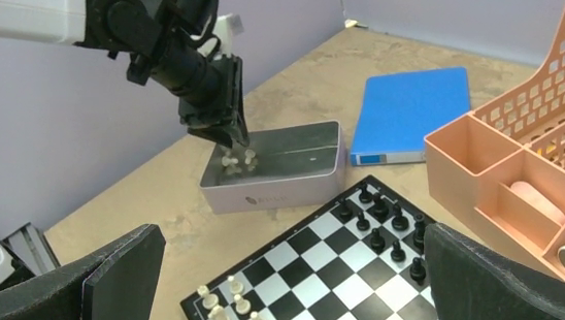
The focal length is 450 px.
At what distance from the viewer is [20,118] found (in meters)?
0.673

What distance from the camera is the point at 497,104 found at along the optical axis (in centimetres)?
51.0

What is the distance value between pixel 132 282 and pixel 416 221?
0.388m

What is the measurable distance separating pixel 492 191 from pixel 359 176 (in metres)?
0.190

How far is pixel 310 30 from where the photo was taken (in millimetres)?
945

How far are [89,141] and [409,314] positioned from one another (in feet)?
1.893

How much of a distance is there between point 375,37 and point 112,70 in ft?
1.605

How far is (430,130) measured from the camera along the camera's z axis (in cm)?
60.9

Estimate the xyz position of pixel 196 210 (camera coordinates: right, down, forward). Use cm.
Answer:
(-12.3, 7.2, 64.5)

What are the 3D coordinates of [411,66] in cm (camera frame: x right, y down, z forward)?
(22.2, -15.9, 77.1)

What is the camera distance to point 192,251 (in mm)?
586

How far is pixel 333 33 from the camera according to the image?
39.05 inches

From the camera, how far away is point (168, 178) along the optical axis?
72.5 centimetres

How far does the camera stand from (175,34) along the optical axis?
48.7cm

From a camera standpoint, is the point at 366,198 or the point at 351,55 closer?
the point at 366,198

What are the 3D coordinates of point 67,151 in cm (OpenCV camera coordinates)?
(-34.5, -1.3, 73.0)

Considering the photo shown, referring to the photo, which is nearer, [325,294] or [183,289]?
[325,294]

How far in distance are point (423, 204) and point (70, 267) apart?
0.481m

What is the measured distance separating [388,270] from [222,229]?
23.9 centimetres

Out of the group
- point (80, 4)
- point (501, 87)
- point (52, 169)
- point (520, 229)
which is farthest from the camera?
point (52, 169)

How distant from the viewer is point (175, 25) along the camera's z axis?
1.596 feet

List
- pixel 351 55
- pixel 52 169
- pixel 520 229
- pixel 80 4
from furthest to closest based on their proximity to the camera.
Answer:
pixel 351 55, pixel 52 169, pixel 520 229, pixel 80 4

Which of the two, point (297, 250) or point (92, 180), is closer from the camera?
point (297, 250)
